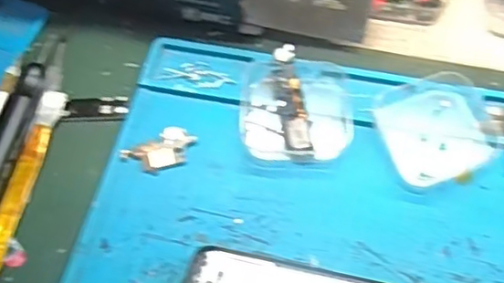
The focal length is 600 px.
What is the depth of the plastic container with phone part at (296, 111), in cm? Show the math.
Edge pixels: (291, 44), (291, 161)
Actual size ≈ 7.0 cm
Size in pixels = 161 − 44 = 117 px
Depth = focal length × actual size / size in pixels = 600 × 7.0 / 117 = 35.9 cm
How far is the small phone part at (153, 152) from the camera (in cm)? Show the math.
Edge pixels: (123, 159), (184, 129)
Actual size ≈ 3.9 cm
Size in pixels = √((184 − 123)² + (159 − 129)²) = 68 px
Depth = focal length × actual size / size in pixels = 600 × 3.9 / 68 = 34.4 cm
